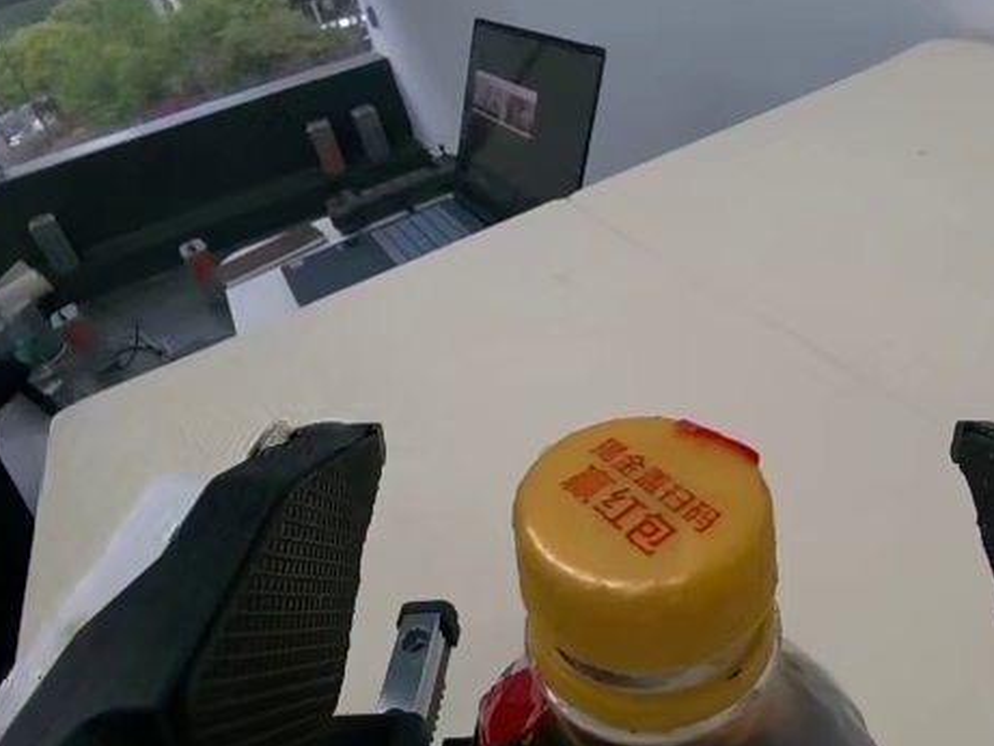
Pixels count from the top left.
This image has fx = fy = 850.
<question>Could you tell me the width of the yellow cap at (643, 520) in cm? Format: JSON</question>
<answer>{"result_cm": 3}</answer>
